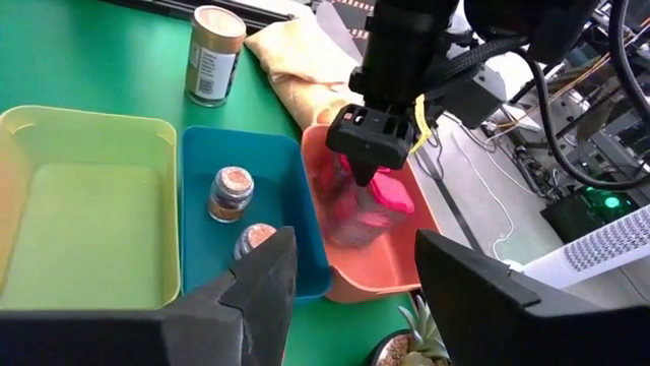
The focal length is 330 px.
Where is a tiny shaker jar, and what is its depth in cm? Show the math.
Position in the image: (231, 189)
Endpoints: (211, 188), (249, 200)
Size in pixels = √((249 − 211)² + (200 − 188)²) = 40 px
Actual size ≈ 3.8 cm
Distance = focal length × actual size / size in pixels = 330 × 3.8 / 40 = 31.4 cm
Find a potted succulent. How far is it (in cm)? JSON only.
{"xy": [411, 347], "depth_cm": 28.4}
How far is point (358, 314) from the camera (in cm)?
36.4
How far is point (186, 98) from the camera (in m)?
0.443
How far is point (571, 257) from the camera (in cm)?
154.0
